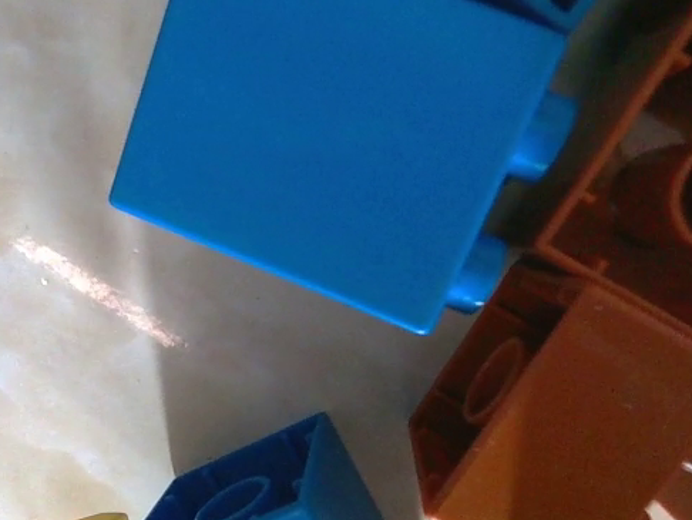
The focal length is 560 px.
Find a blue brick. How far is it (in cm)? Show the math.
Position in the image: (328, 133)
Opposite edges: (155, 49), (499, 186)
Size in the image = sqrt((499 - 155)^2 + (186 - 49)^2) = 370 px
True size: about 3.8 cm
Distance from the camera = focal length * true size / size in the image = 560 * 3.8 / 370 = 5.8 cm
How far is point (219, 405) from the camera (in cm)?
9.9
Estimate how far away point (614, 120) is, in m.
0.06
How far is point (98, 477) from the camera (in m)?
0.11
